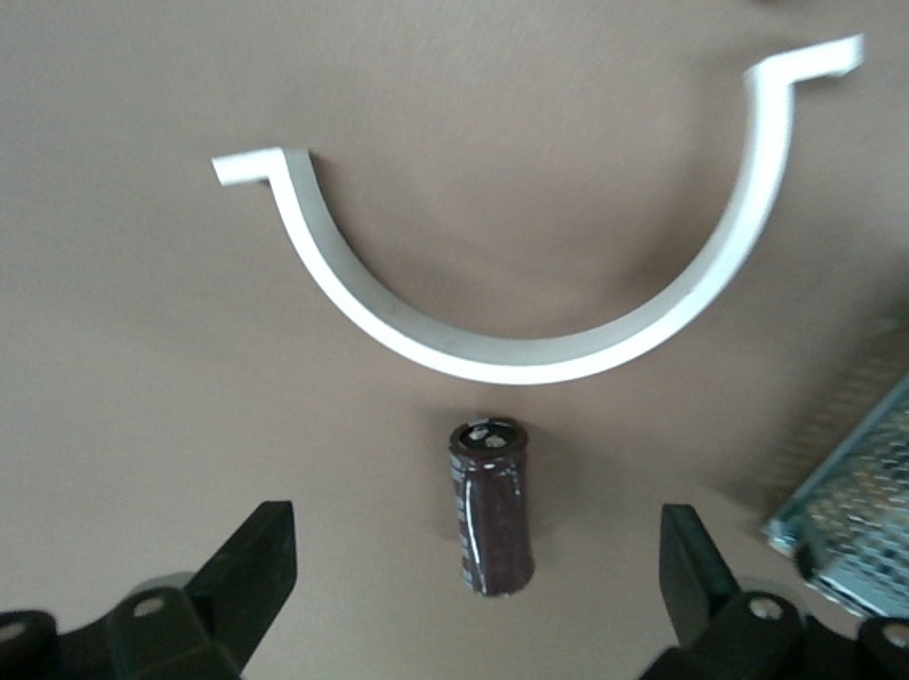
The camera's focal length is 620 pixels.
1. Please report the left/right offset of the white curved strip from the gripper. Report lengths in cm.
1.6 cm to the left.
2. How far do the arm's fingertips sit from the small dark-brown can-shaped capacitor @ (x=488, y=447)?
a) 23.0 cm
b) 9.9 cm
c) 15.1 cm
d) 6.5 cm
d
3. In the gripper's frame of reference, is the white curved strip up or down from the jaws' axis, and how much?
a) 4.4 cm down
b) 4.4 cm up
b
